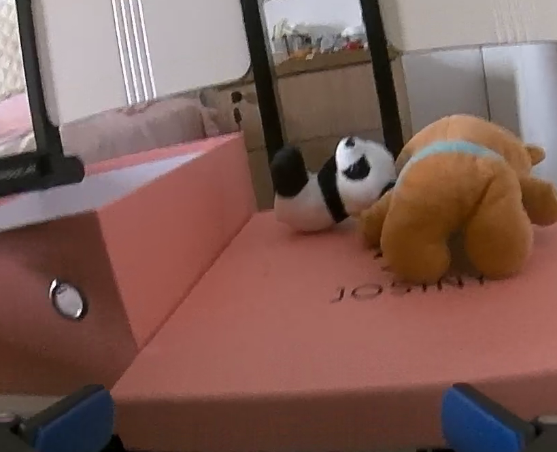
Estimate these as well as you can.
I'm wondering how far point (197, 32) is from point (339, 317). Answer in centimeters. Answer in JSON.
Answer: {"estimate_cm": 43.6}
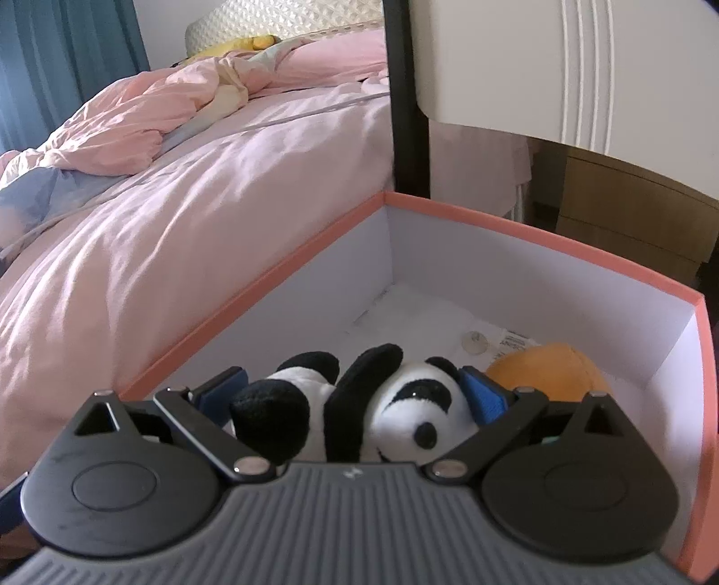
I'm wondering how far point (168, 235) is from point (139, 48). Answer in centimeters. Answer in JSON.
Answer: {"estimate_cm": 291.5}
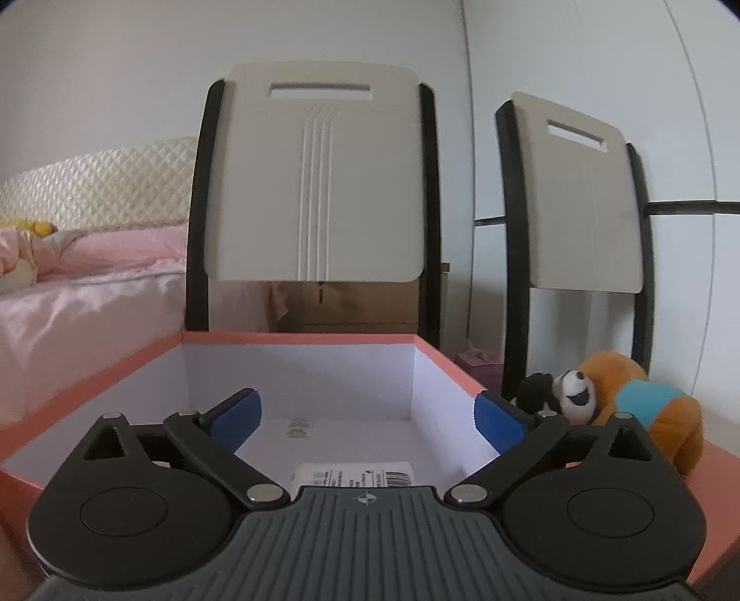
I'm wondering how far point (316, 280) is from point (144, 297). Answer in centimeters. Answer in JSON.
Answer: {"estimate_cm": 22.4}
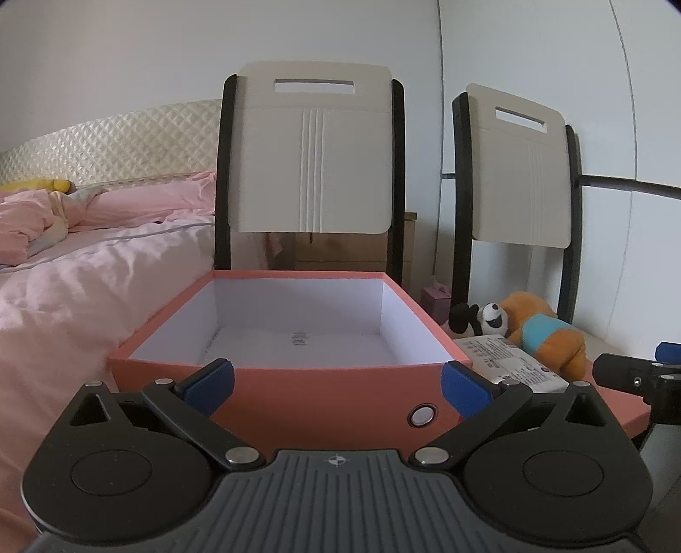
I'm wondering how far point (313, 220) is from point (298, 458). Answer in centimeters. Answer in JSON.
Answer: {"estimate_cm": 51.9}
